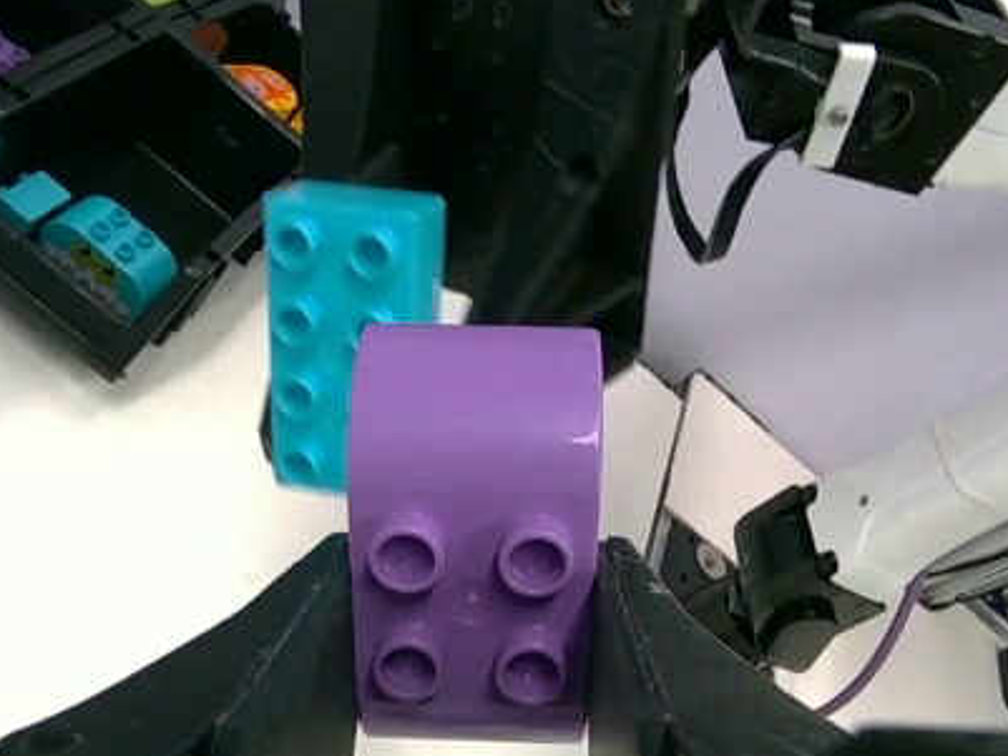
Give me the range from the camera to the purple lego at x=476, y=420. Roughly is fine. About 0.12 m.
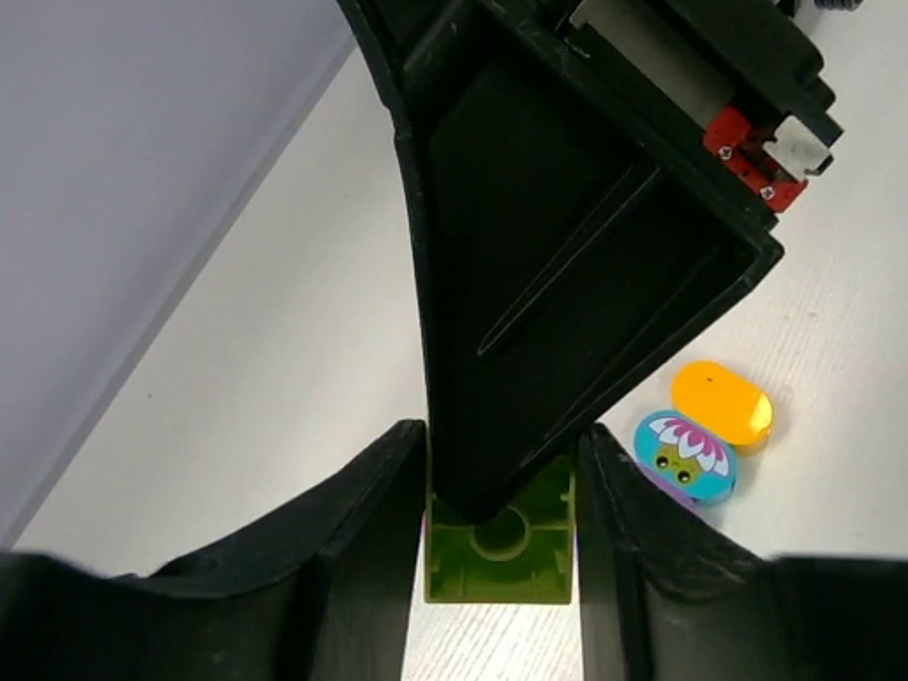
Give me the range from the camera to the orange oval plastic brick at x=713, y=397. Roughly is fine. About 0.41 m.
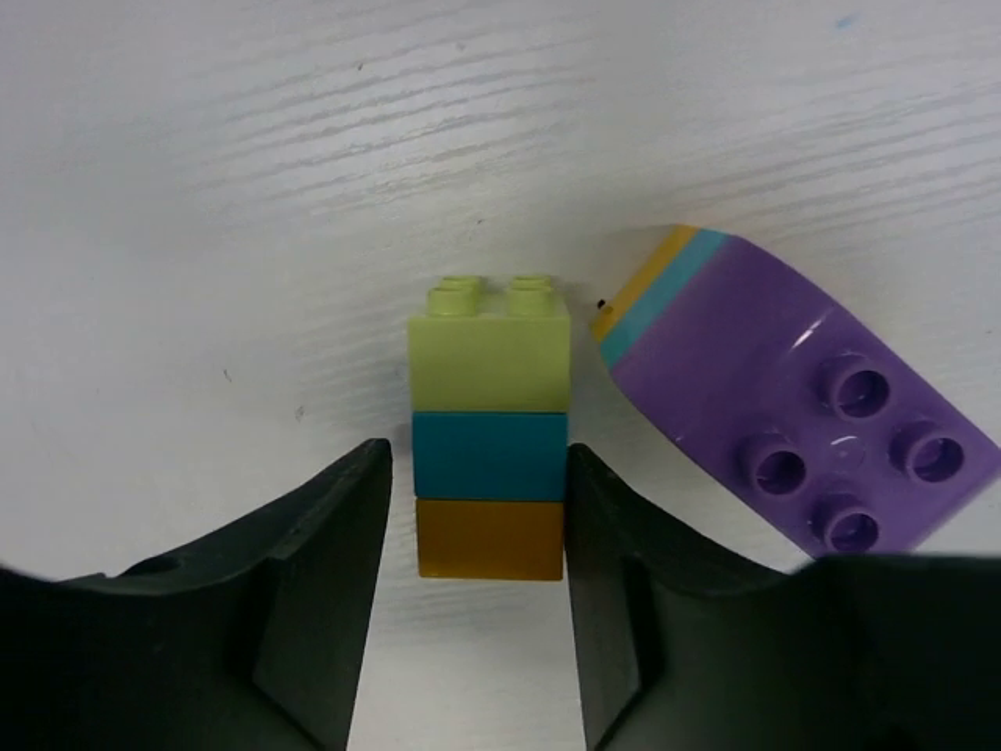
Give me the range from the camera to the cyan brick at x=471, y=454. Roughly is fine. About 0.12 m.
